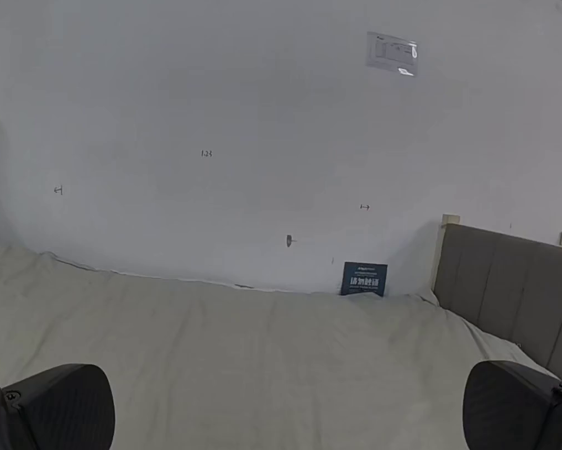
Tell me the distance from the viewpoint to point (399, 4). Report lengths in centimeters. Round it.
Somewhere near 108 centimeters.
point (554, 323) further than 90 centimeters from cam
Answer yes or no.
No
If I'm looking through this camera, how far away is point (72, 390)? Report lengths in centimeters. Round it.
Close to 6 centimeters.
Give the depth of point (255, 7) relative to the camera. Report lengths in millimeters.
Approximately 1063 millimeters.
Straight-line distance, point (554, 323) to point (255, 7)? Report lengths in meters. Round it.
Just about 1.43 meters.
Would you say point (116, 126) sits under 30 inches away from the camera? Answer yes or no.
No
